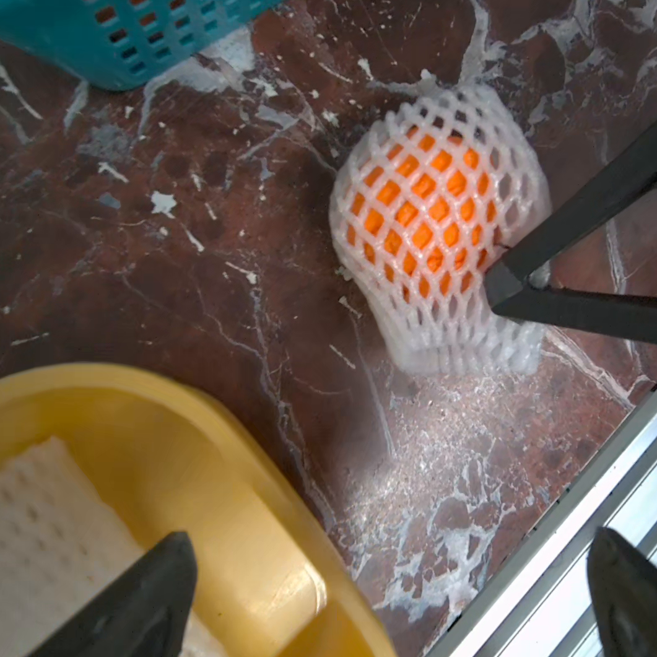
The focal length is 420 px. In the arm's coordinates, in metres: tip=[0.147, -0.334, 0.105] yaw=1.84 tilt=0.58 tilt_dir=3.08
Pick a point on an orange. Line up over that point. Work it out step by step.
Orange: at (422, 210)
Spot straight below the gripper: (345, 452)
Offset right in the picture ≈ 0.021 m
Offset up in the picture ≈ 0.089 m
Picture right, in the arm's axes = (cos(yaw), sin(yaw)) = (cos(1.84), sin(1.84)) = (-0.266, 0.964)
Picture up, in the arm's axes = (-sin(yaw), cos(yaw)) = (-0.964, -0.266)
Move = offset right · picture right + offset up · picture up = 0.021 · (-0.266, 0.964) + 0.089 · (-0.964, -0.266) = (-0.091, -0.003) m
Goal = tip + move = (0.147, -0.334) + (-0.091, -0.003) = (0.056, -0.337) m
Length of the move = √((-0.091)² + (-0.003)²) = 0.091 m
Lined up to begin with (within 0.02 m)? 0.091 ≥ 0.02, so no
